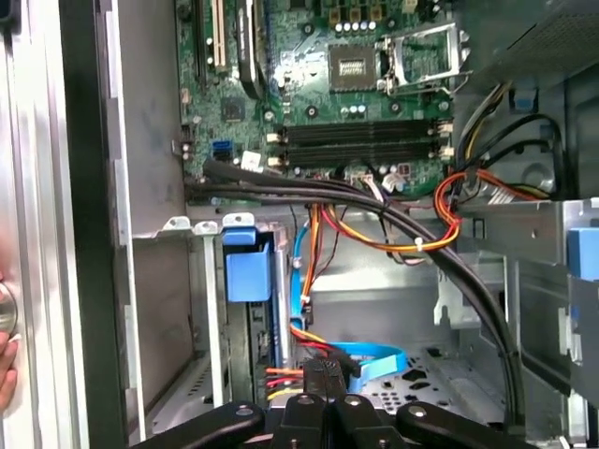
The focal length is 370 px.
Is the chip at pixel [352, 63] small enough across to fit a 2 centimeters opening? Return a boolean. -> False
